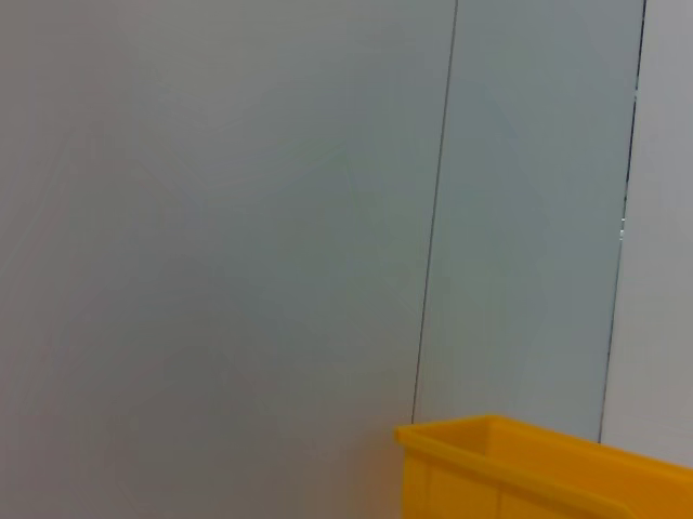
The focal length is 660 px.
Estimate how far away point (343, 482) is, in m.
0.552
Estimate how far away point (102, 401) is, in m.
0.407
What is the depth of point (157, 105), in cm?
41.8
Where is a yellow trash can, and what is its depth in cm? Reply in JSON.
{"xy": [484, 467], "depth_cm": 46.2}
